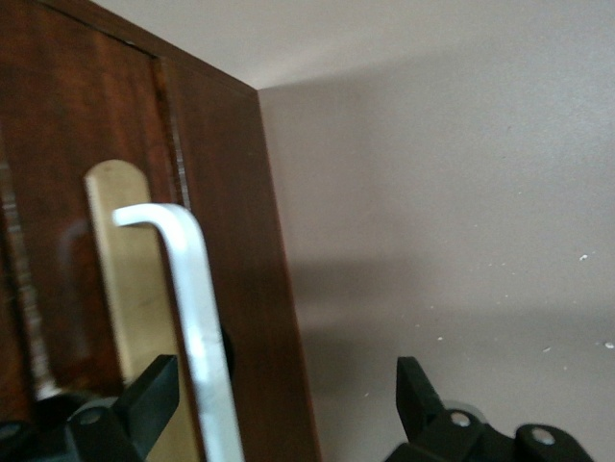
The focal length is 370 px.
What is the depth value of the drawer at (x=87, y=192) (centimeters)? Just the number. Answer: 14.3
The drawer at (x=87, y=192) is how far from point (x=383, y=142) (centimeters)? Just the number. Answer: 18.9
Out of point (x=120, y=133) and point (x=181, y=126), which is closer in? Answer: point (x=120, y=133)
Find the distance between point (x=463, y=336) and the camera. Measure in centimeters. Just the number. Answer: 25.5
